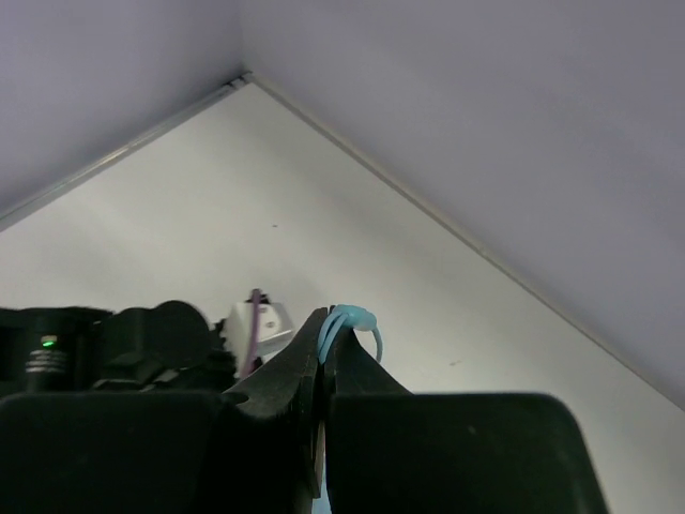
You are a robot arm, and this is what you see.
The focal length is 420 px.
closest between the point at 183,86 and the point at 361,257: point at 361,257
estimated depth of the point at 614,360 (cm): 67
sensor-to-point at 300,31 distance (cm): 73
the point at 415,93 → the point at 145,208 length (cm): 47
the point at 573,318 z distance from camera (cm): 70
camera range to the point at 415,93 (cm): 64
